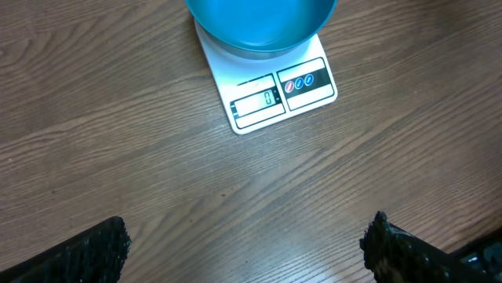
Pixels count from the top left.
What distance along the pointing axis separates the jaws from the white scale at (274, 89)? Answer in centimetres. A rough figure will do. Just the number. 26
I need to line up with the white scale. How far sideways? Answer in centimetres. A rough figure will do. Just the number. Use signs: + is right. 3
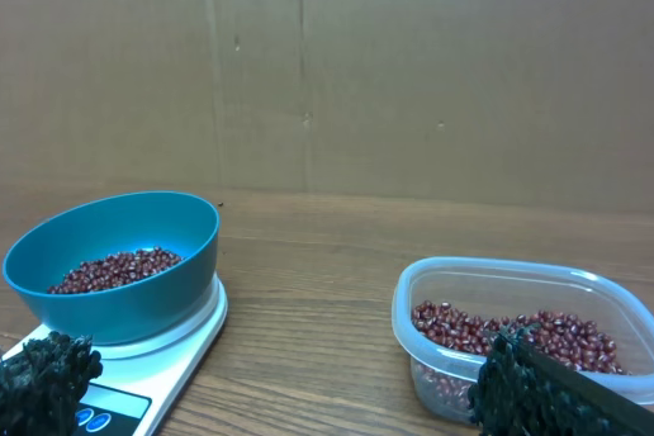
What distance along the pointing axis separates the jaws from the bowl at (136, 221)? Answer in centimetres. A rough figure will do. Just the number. 30
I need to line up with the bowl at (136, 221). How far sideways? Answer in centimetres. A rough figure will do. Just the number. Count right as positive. -16
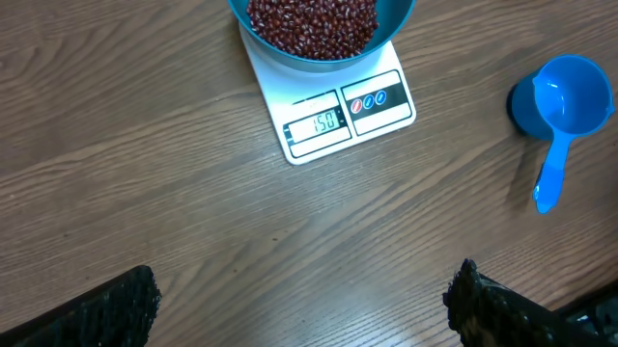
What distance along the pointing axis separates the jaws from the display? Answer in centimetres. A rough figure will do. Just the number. 25
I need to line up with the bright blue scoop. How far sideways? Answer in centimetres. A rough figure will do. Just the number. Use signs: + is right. 30
